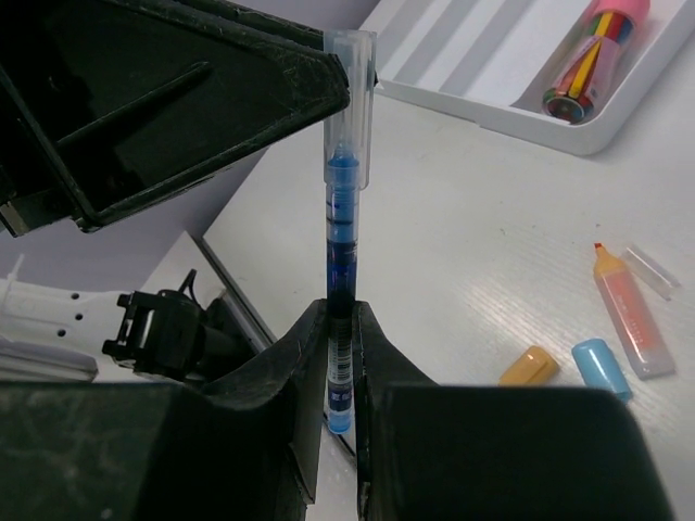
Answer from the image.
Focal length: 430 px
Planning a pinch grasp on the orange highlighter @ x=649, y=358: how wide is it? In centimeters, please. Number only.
2.5

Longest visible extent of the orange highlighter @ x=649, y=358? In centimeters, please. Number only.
10.3

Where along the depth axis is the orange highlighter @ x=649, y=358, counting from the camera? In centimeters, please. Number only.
28.1

